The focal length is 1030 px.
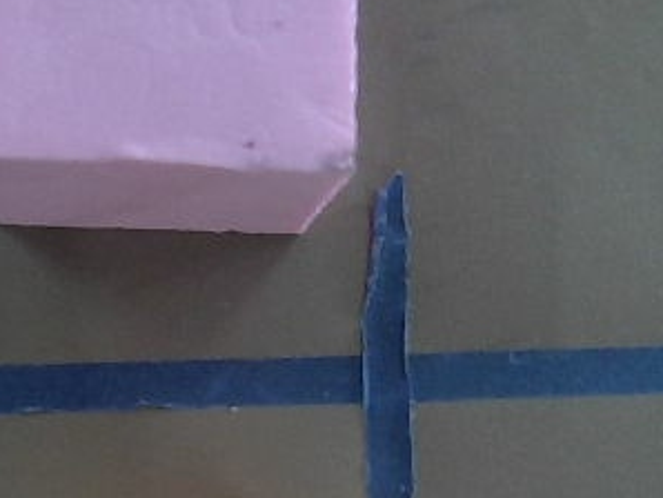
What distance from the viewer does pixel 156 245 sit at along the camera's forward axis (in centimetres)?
20.7

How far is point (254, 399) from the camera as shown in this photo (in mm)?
207

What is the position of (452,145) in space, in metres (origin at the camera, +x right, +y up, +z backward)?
(0.025, 0.021, -0.222)

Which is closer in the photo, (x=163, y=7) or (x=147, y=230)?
(x=163, y=7)

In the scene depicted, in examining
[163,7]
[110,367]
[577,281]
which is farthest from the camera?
[577,281]

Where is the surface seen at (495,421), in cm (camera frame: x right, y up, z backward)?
(3.4, -3.6, -21.5)

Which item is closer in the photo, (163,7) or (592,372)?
(163,7)

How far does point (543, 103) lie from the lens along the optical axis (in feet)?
0.74

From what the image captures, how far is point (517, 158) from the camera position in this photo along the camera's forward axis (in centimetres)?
22.4

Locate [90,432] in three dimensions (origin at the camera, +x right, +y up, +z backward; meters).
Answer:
(-0.048, -0.036, -0.200)

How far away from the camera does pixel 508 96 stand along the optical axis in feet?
0.74

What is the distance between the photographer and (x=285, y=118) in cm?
15.5

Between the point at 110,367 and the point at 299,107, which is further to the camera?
the point at 110,367

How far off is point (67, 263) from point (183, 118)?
0.211 ft

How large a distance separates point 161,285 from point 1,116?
0.07 metres

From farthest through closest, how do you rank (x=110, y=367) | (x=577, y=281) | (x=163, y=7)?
1. (x=577, y=281)
2. (x=110, y=367)
3. (x=163, y=7)

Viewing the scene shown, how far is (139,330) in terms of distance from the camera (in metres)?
0.20

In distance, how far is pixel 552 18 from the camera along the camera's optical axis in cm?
22.9

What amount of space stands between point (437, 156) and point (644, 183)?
0.04m

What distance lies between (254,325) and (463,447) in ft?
0.16

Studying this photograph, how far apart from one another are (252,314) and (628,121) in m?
0.09

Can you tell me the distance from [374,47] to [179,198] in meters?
0.07

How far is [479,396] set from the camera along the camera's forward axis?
21.6cm
